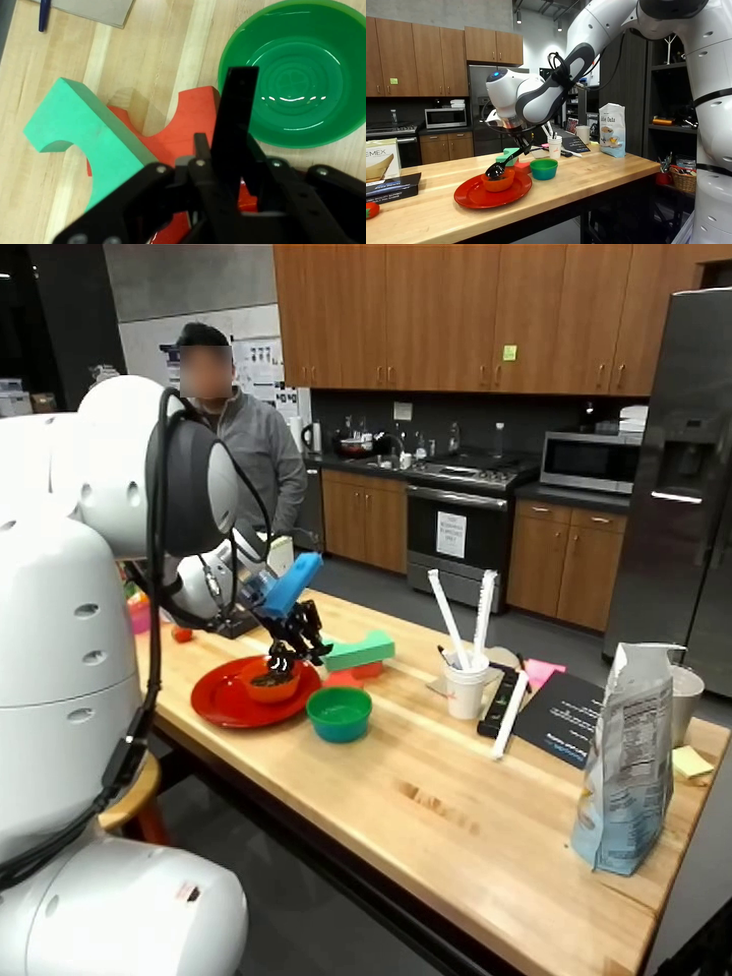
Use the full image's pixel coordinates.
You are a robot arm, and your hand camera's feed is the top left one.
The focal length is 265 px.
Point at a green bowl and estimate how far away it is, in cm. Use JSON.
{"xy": [301, 73], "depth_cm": 24.6}
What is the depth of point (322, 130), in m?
0.216
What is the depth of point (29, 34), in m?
0.412
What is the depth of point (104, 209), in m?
0.092
